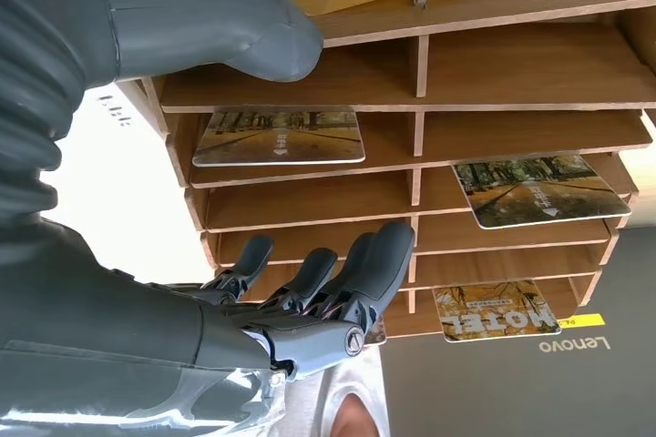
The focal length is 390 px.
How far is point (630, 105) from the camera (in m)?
0.15
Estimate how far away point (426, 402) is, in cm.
33.7
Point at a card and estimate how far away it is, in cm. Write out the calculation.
Pixel: (539, 190)
Opposite edges: (467, 197), (607, 184)
Apparent size = sqrt((607 - 467)**2 + (197 - 184)**2) = 141 px
Physical size ~ 5.3 cm
Distance from the camera = focal length * physical size / apparent size = 390 * 5.3 / 141 = 14.7 cm
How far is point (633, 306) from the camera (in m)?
0.37
